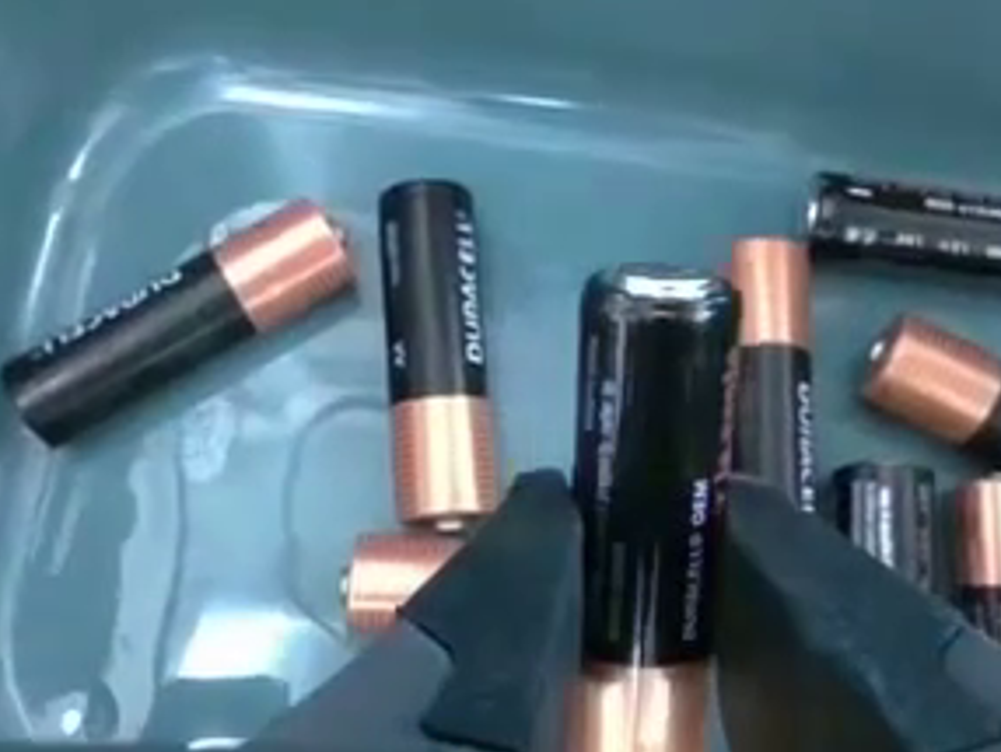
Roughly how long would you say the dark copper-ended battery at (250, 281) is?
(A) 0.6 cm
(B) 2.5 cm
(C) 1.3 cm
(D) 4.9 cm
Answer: (D)
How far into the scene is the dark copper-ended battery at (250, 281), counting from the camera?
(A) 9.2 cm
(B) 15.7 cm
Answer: (B)
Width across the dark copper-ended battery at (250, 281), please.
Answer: 1.3 cm.
